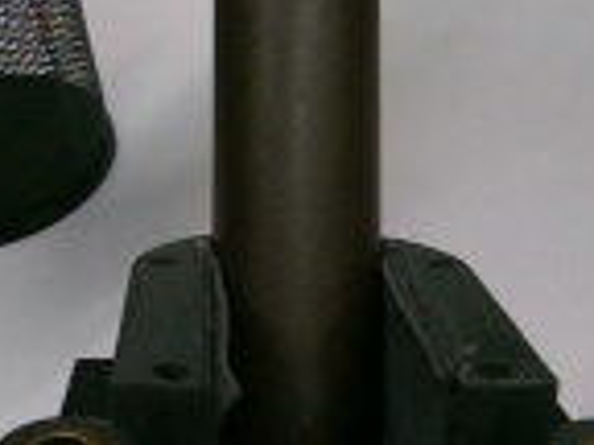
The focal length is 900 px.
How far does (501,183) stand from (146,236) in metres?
0.10

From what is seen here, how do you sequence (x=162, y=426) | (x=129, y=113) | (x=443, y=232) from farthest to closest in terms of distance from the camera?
1. (x=129, y=113)
2. (x=443, y=232)
3. (x=162, y=426)

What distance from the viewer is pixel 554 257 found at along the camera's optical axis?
24.1 centimetres

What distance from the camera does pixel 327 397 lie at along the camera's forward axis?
0.08 m

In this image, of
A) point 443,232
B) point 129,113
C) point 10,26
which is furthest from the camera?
point 129,113

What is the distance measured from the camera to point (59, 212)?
0.850 ft

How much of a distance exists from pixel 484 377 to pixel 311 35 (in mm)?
34

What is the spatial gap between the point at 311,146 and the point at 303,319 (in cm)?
1.6

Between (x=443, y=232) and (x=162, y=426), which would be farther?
(x=443, y=232)

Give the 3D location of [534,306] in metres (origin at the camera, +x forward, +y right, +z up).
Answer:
(0.228, 0.059, -0.022)

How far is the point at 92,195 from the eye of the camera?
0.27 meters

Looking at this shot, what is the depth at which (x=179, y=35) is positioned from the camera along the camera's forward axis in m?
0.33

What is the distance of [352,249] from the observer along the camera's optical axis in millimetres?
83

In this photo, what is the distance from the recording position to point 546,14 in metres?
0.33

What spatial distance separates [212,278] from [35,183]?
176 mm

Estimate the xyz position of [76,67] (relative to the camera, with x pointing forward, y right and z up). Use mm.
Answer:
(249, -61, 42)

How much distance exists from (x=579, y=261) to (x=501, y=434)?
175mm

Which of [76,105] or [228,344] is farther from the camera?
[76,105]

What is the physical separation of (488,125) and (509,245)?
5.3 cm

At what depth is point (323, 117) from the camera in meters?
0.08

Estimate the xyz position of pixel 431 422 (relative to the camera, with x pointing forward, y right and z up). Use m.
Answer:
(0.076, 0.011, -0.017)

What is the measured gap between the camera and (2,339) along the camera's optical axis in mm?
228

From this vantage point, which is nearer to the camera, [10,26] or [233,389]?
[233,389]
